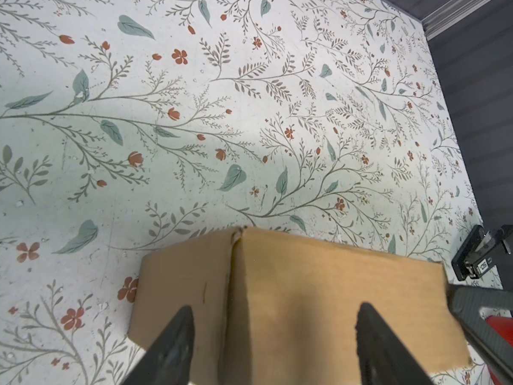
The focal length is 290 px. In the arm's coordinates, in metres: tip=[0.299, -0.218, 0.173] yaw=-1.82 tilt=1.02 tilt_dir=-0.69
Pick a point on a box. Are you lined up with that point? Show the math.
Box: at (275, 290)
Where the gripper would land if it went straight down: (267, 318)
Error right in the image ≈ 0.004 m
Error up in the image ≈ 0.008 m
Image right, in the arm's axes = (cos(yaw), sin(yaw)) = (cos(-1.82), sin(-1.82)) = (-0.247, -0.969)
Image up, in the arm's axes = (-sin(yaw), cos(yaw)) = (0.969, -0.247)
Move = error right × image right + error up × image up = 0.004 × (-0.247, -0.969) + 0.008 × (0.969, -0.247) = (0.007, -0.006) m
Target = tip + move = (0.299, -0.218) + (0.007, -0.006) = (0.306, -0.224) m
Distance to move = √(0.007² + (-0.006)²) = 0.009 m
Lined up (within 0.02 m)? 0.009 < 0.02, so yes
